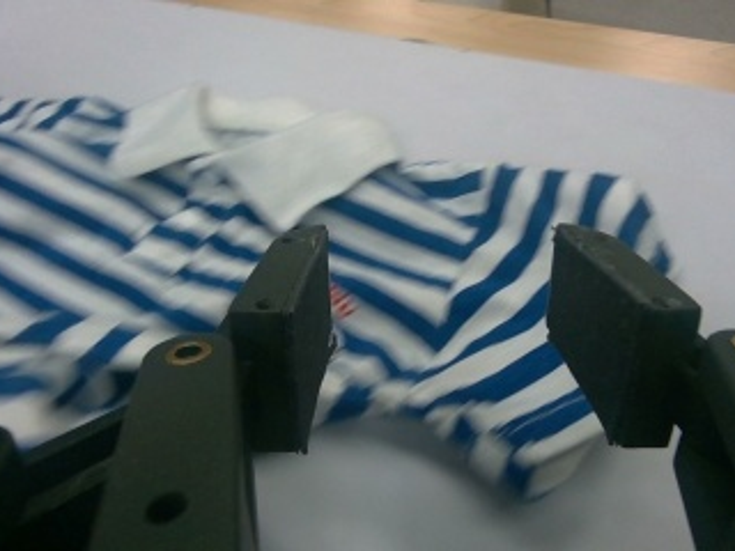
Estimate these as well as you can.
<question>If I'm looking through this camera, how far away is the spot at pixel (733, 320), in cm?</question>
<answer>It's roughly 16.0 cm from the lens.</answer>
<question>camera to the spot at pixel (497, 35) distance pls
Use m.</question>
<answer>It's 0.342 m away.</answer>
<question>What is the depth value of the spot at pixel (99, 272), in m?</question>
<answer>The camera is 0.201 m from the spot at pixel (99, 272).</answer>
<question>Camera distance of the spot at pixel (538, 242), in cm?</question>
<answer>The spot at pixel (538, 242) sits about 18.8 cm away.</answer>
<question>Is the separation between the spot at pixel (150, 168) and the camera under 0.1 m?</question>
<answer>nope</answer>
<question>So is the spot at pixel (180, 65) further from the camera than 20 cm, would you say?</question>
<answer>yep</answer>
